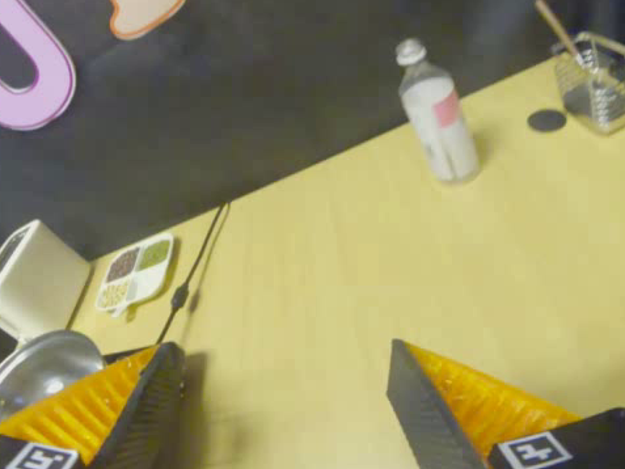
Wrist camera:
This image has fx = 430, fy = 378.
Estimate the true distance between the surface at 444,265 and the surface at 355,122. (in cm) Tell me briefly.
Just about 33.0 cm.
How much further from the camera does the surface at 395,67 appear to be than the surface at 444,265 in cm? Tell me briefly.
The surface at 395,67 is farther by 15.1 cm.
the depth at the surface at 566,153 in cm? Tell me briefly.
Around 43.3 cm.
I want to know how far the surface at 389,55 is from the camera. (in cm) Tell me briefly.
55.7 cm from the camera.
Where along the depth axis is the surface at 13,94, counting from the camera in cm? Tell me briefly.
Estimated at 55.5 cm.
